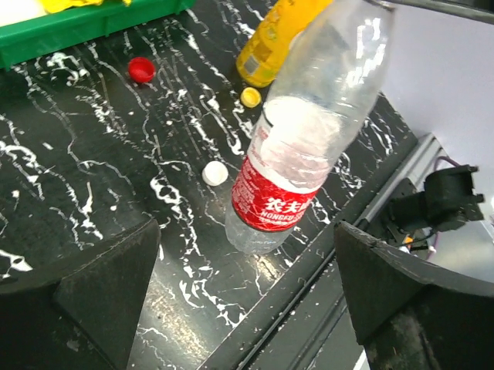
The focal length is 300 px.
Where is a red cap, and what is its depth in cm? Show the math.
Pixel: (141, 68)
Endpoints: (129, 70), (154, 70)
Span in pixels = 154 - 129 = 25 px
Real span ~ 3.3 cm
Depth = focal length * real span / span in pixels = 300 * 3.3 / 25 = 39.6 cm
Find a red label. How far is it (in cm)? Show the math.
Pixel: (266, 207)
Endpoints: (233, 184), (301, 217)
Span in pixels = sqrt((301 - 233)**2 + (217 - 184)**2) = 76 px
Real span ~ 5.8 cm
Depth = focal length * real span / span in pixels = 300 * 5.8 / 76 = 22.9 cm
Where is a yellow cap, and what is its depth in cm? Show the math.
Pixel: (249, 96)
Endpoints: (242, 92), (258, 103)
Span in pixels = sqrt((258 - 242)**2 + (103 - 92)**2) = 19 px
Real span ~ 3.0 cm
Depth = focal length * real span / span in pixels = 300 * 3.0 / 19 = 47.4 cm
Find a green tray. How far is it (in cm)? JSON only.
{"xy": [29, 38], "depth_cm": 30.9}
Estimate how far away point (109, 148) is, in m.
0.353
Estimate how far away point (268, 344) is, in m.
0.368
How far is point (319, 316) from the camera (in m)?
0.415
